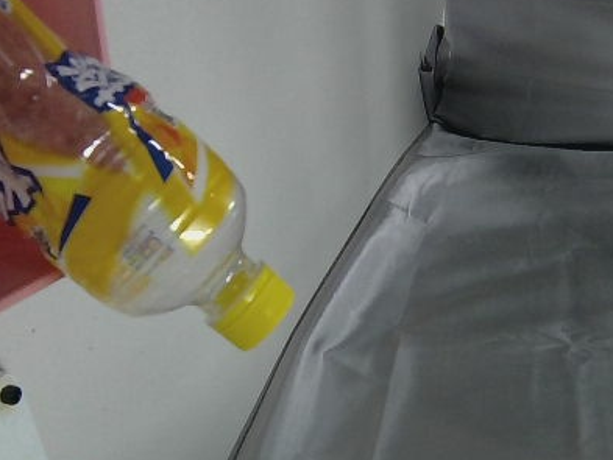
Operator: Quick one: depth of the bottle near <60, 175> in cm?
Robot: ~23.2 cm.
Operator: please estimate depth for the spot at pixel <400, 127>
(Unit: cm)
Robot: ~110.7 cm.
Operator: In this picture, how far from the camera is the spot at pixel <411, 113> in cm?
Robot: ~115.7 cm.
